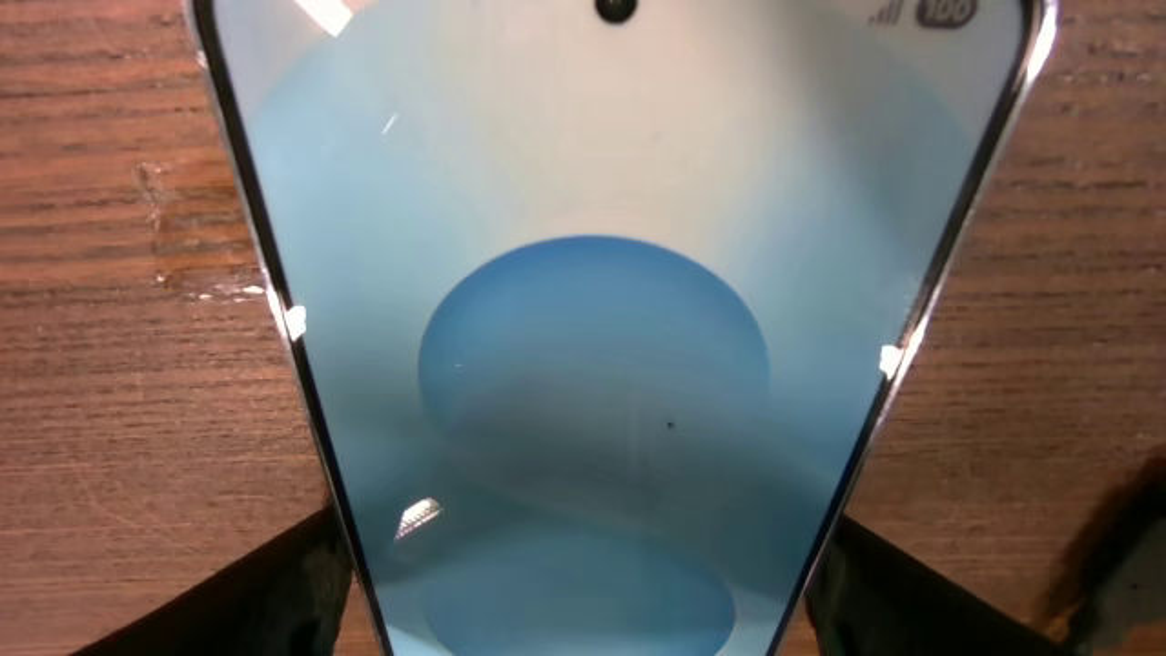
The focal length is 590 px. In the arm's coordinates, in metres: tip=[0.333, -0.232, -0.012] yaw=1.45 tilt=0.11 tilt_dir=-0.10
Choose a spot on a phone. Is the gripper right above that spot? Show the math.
Phone: at (609, 203)
Spot straight below the gripper: (577, 539)
Gap right in the image ≈ 0.003 m
Gap up in the image ≈ 0.057 m
Image right, in the arm's axes = (cos(yaw), sin(yaw)) = (cos(1.45), sin(1.45)) = (0.121, 0.993)
Image up, in the arm's axes = (-sin(yaw), cos(yaw)) = (-0.993, 0.121)
Move = gap right × image right + gap up × image up = 0.003 × (0.121, 0.993) + 0.057 × (-0.993, 0.121) = (-0.056, 0.010) m
New position = tip + move = (0.333, -0.232) + (-0.056, 0.010) = (0.277, -0.222) m
Distance to move = √((-0.056)² + 0.010²) = 0.057 m
Lined up (within 0.02 m)? 0.057 ≥ 0.02, so no
